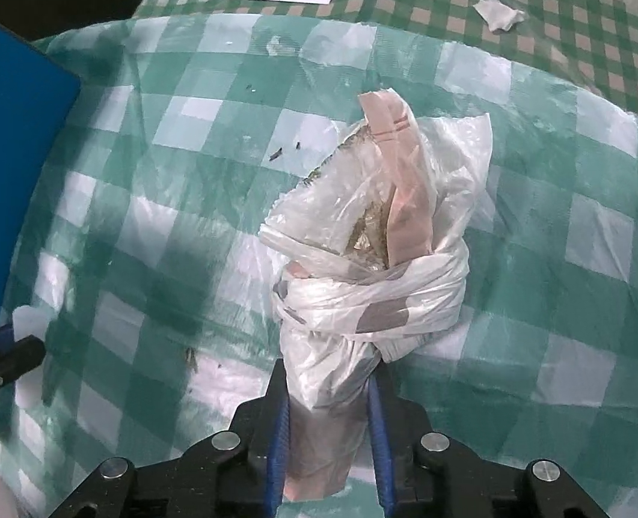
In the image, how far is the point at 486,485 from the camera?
0.189 feet

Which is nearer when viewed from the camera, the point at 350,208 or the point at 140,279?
the point at 350,208

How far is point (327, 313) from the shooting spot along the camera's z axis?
9.8cm

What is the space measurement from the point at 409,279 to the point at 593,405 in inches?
4.18

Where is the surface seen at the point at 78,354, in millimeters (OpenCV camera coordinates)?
(-137, 52, 174)

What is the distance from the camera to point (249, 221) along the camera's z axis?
0.16 m

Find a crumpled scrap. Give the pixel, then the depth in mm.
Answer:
[497, 14], 461 mm

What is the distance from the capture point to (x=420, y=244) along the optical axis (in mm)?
92

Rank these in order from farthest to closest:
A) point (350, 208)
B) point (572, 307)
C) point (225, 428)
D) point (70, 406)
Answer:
point (70, 406), point (225, 428), point (572, 307), point (350, 208)

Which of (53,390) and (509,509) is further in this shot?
(53,390)

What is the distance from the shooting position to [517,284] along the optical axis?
12.8cm

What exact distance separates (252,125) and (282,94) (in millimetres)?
21

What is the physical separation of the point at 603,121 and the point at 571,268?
0.242 ft

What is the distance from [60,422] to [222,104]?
0.21 m

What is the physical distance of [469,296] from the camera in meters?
0.13

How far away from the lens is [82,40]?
0.21 meters

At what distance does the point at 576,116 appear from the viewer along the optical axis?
12.8 cm

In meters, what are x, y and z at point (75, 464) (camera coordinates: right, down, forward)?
(-0.154, 0.125, 0.168)
